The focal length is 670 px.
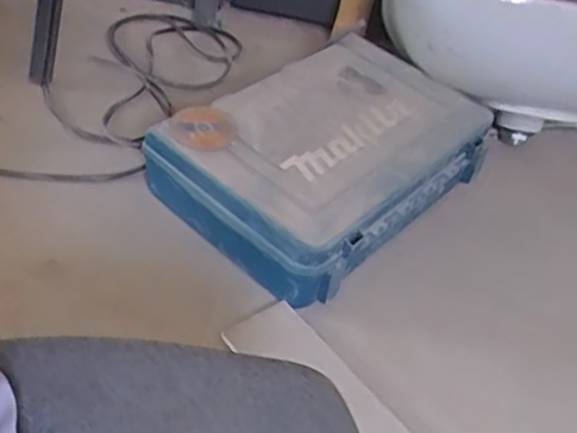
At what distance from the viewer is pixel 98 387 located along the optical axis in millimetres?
387

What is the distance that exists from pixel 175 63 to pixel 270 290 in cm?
51.5

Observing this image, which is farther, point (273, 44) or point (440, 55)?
point (273, 44)

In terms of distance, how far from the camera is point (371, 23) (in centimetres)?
112.2

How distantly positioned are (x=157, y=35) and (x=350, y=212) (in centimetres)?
58.8

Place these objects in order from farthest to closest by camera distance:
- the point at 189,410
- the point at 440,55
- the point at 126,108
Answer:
the point at 126,108
the point at 440,55
the point at 189,410

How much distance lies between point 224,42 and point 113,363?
2.750 ft

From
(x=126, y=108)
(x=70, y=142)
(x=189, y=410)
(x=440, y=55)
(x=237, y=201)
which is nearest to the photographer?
(x=189, y=410)

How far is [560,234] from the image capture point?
1042 mm

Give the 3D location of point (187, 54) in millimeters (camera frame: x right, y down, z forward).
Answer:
(-177, -284, 1160)

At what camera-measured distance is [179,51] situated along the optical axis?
116.4 centimetres

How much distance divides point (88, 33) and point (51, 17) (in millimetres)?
146

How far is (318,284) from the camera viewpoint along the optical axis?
77.6 centimetres

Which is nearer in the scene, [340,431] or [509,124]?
[340,431]

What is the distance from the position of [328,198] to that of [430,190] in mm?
159

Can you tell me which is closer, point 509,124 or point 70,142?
point 70,142

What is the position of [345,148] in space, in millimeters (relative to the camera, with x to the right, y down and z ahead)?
(75, -91, 891)

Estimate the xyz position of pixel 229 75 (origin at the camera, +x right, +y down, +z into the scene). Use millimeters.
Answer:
(-97, -229, 1084)

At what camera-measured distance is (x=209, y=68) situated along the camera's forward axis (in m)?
1.141

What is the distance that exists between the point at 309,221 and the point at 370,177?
0.117m

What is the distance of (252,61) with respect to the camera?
1.111 meters

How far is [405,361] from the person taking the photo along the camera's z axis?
31.14 inches

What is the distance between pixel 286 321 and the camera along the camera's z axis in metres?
0.798
